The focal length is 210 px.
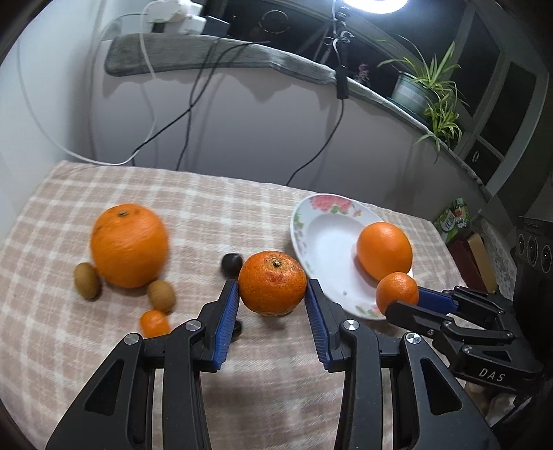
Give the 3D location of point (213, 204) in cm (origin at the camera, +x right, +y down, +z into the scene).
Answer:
(-7.2, -3.1, 25.1)

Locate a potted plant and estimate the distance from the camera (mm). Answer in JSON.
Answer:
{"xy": [425, 93], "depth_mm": 371}

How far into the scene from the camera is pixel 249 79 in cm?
31.0

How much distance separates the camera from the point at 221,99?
1.093 feet

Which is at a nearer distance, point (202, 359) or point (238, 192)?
point (202, 359)

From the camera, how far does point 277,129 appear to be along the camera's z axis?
1.304 feet

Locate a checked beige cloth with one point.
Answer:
(103, 346)

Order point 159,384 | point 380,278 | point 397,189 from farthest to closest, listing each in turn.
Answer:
point 397,189 > point 380,278 > point 159,384

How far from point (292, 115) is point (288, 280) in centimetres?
37.3

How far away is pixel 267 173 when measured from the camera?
0.476 metres

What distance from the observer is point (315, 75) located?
310mm

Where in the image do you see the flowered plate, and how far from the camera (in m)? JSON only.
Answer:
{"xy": [321, 242], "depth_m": 0.255}

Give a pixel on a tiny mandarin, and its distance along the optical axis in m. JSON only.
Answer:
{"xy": [154, 323], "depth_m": 0.128}

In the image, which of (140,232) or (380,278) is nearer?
(140,232)

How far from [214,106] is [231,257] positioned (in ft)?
1.010

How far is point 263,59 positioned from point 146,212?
30.8cm

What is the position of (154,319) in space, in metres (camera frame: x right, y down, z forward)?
(-0.087, 0.065, 0.129)

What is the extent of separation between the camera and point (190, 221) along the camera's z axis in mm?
222

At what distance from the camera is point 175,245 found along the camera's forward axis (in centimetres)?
19.6

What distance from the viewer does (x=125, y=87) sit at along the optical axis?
25.9 cm

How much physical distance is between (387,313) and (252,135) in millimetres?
390
